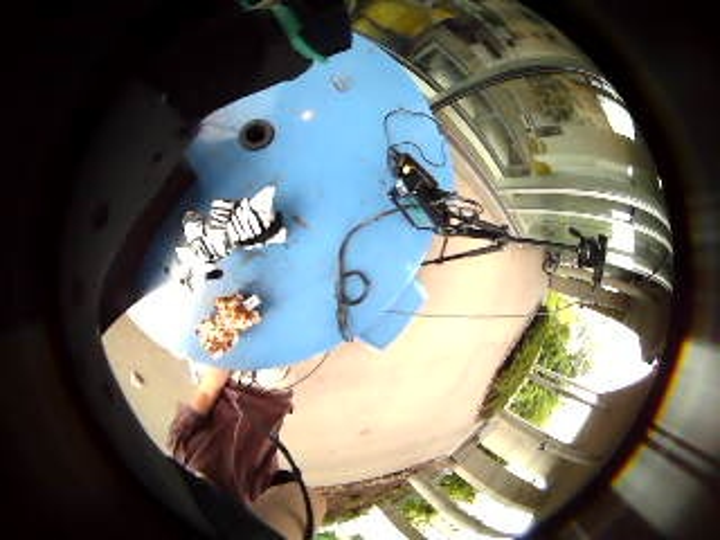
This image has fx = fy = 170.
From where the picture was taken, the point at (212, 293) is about 27.2 cm away.
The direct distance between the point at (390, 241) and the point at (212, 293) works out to 44.1 cm.
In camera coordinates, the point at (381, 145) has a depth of 38.2 cm.
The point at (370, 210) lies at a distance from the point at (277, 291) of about 28.3 cm.
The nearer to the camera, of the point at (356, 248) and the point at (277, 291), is the point at (277, 291).
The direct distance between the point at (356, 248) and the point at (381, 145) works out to 27.6 cm.
